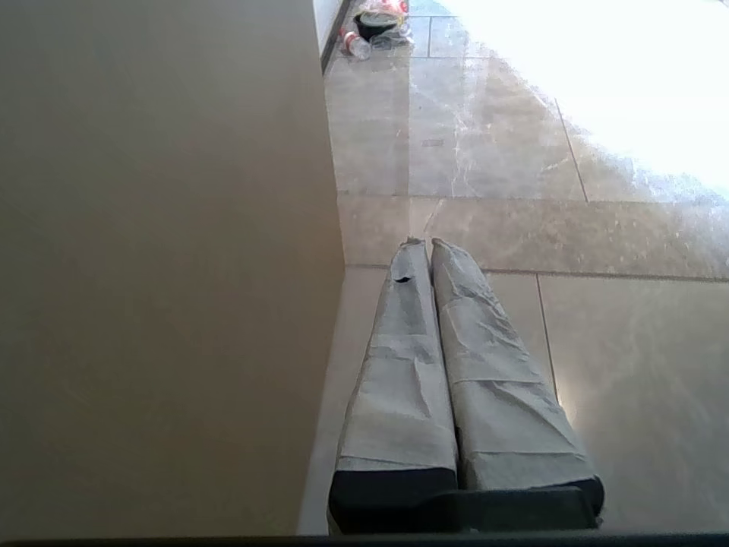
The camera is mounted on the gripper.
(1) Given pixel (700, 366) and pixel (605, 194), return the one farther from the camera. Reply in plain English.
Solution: Pixel (605, 194) is deeper.
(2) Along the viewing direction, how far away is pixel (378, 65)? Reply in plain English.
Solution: It's about 1766 mm away.
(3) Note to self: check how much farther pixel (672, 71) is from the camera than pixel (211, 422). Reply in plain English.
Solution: By about 1233 mm.
